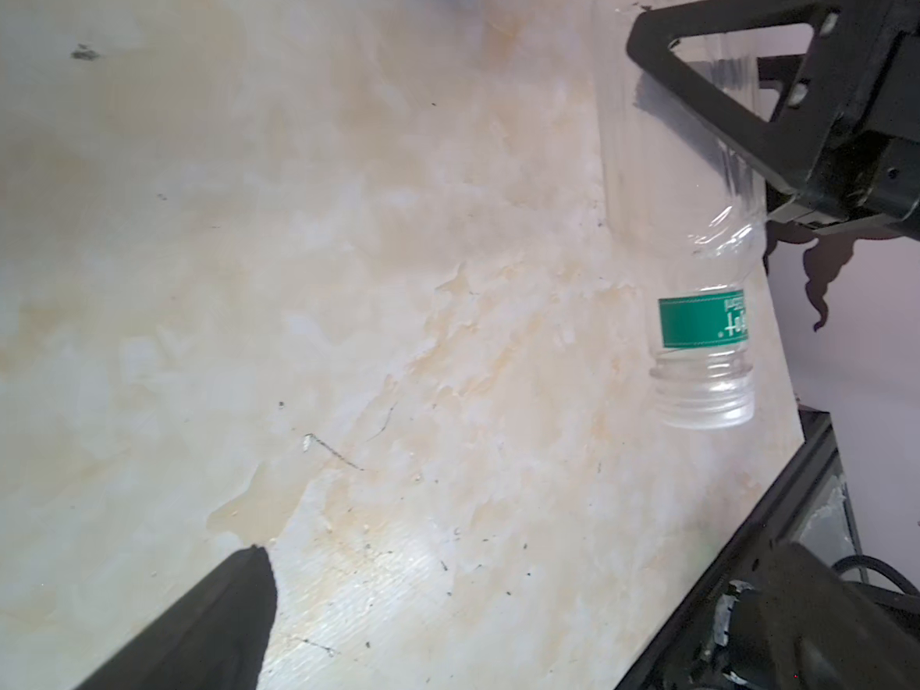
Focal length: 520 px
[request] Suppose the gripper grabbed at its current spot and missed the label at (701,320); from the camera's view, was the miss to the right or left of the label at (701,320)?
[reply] left
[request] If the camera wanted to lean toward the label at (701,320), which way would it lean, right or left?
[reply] right
